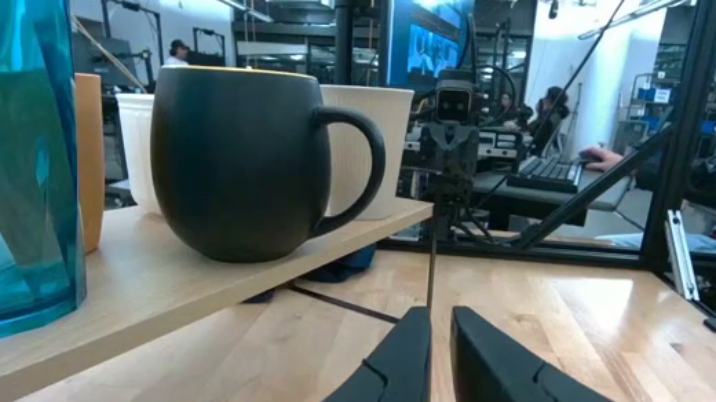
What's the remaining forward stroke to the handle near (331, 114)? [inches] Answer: The fingertips would draw even with the handle near (331, 114) after a forward move of 6.6 in.
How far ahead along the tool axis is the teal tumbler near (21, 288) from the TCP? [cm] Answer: The forward distance from the fingertips along the tool axis to the teal tumbler near (21, 288) is 6.8 cm.
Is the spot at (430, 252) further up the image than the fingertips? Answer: Yes.
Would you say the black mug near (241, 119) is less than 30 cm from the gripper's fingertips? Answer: yes
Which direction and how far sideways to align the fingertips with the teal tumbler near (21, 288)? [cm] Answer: Taken left-right from the claw, the teal tumbler near (21, 288) is located 16.6 cm to the left.
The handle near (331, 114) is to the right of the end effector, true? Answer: no
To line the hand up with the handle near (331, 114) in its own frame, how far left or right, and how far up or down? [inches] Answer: Aligning the claw with the handle near (331, 114) in gripper coordinates takes 2.0 in to the left and 1.7 in up.
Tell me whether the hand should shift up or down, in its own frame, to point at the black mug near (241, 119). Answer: For pointing at the black mug near (241, 119), the required vertical shift in the gripper's frame is up.
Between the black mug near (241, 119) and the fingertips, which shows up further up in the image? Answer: In the image, the black mug near (241, 119) appears further up.
